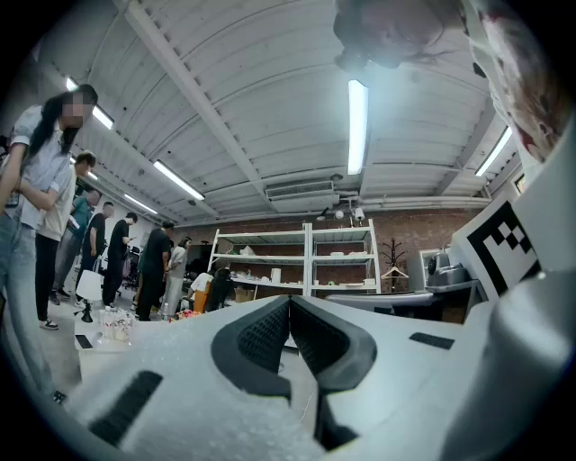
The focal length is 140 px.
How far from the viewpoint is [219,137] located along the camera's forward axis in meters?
1.658

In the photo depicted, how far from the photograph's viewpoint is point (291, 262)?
2.766 meters

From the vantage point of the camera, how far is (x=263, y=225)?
360.1 centimetres

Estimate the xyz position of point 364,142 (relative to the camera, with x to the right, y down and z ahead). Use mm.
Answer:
(946, -1107, 1424)

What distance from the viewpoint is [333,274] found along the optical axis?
256.9 centimetres

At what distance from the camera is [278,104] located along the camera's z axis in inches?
55.87

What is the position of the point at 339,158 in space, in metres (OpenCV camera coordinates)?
(0.902, -1.273, 2.194)

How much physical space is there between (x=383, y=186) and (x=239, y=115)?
3.149 metres

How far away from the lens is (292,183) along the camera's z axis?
284.6cm

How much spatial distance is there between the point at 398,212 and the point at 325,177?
6.278ft

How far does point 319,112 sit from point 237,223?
136.35 inches

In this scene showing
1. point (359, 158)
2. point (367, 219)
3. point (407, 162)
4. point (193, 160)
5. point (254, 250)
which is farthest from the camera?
point (254, 250)

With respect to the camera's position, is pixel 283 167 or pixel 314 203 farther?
pixel 314 203

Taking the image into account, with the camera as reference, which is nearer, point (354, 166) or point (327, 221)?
point (354, 166)

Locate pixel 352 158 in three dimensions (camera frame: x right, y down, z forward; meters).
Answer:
(0.879, -1.005, 1.672)

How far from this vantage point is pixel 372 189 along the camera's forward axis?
2803 millimetres

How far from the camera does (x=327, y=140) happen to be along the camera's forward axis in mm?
1882

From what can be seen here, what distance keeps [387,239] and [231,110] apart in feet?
11.909

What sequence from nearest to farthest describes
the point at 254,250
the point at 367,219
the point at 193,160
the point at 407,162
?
1. the point at 407,162
2. the point at 193,160
3. the point at 367,219
4. the point at 254,250

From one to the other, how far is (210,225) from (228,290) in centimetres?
313.5

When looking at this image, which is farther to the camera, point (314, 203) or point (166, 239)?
point (314, 203)

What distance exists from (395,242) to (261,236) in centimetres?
284.5

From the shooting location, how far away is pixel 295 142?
1.981 meters
